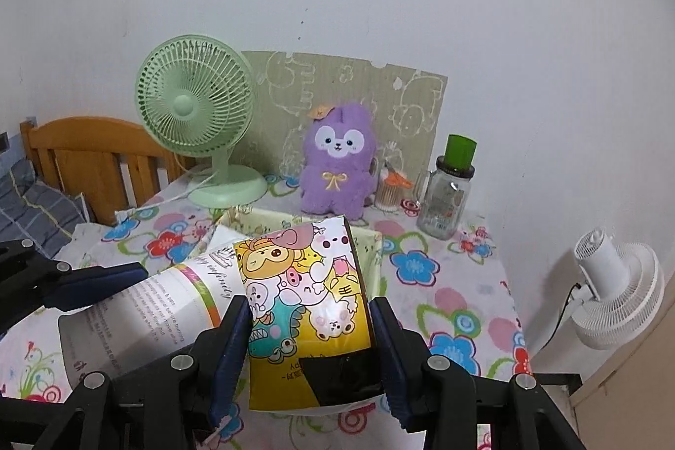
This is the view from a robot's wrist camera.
Pulled directly away from the camera, would the small packet @ (310, 340) lead the way ahead of the desk fan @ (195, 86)?
(A) yes (B) no

(B)

In the OpenGL convention, where the camera looks down the negative z axis, which object has a z value nearer to zero, the desk fan or the small packet @ (310, 340)?
(A) the small packet (B) the desk fan

(A)

If you cut the photo vertically between the small packet @ (310, 340) and the desk fan, would the desk fan be on the left-hand piece?
(A) yes (B) no

(A)

If the photo were flipped upside down, which of the desk fan or the small packet @ (310, 340) would end up nearer the bottom edge?
(A) the desk fan (B) the small packet

(A)

If a divider is placed between the desk fan and the small packet @ (310, 340), on which side of it in the image does the desk fan end up, left or right?
(A) right (B) left

(B)

